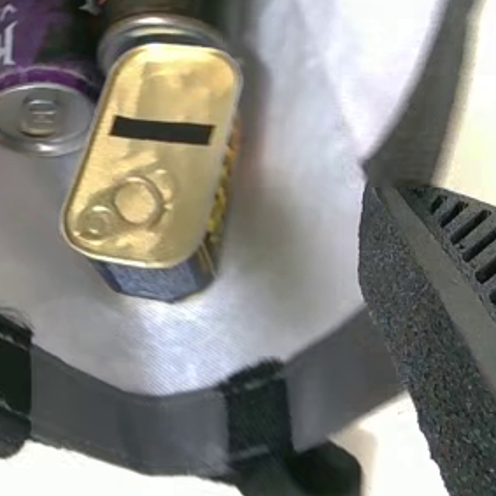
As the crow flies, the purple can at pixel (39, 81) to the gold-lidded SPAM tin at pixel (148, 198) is 0.076 m.
